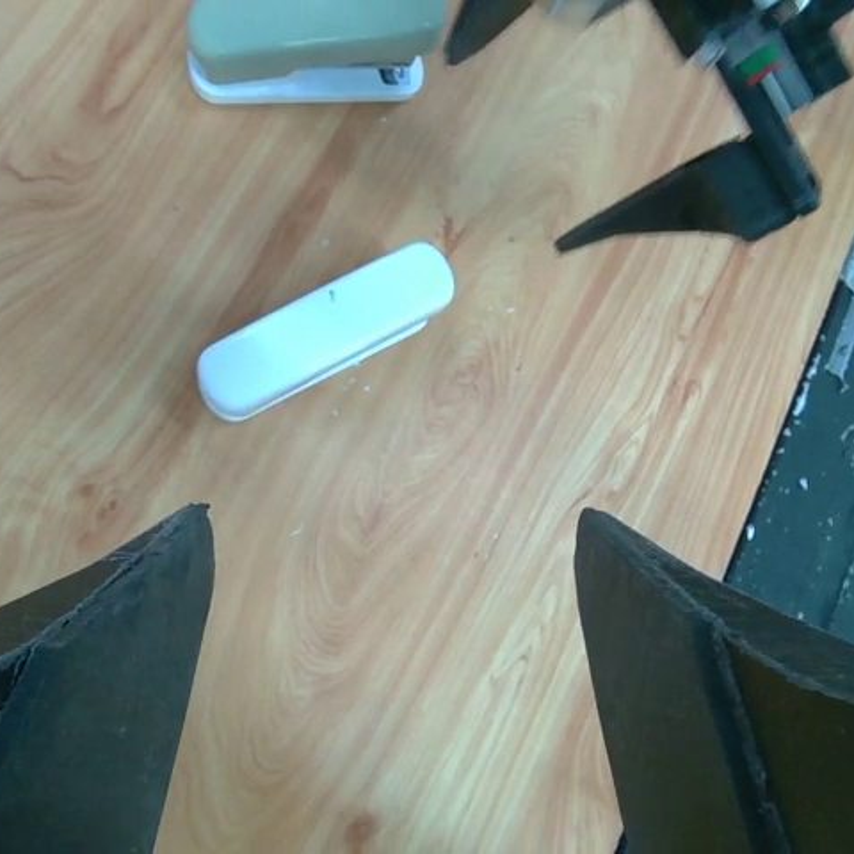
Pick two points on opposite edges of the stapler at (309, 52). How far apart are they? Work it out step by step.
Real size ≈ 9.7 cm
Edges: (189, 52), (427, 52)
Apparent size = 427 - 189 = 238 px
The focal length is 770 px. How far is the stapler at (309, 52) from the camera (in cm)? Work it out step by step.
Depth = focal length * real size / apparent size = 770 * 9.7 / 238 = 31.4 cm
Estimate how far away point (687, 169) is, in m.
0.203
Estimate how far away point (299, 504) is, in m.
0.325
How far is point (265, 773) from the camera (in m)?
0.307
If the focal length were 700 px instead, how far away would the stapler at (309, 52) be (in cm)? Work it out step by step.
Depth = focal length * real size / apparent size = 700 * 9.7 / 238 = 28.5 cm
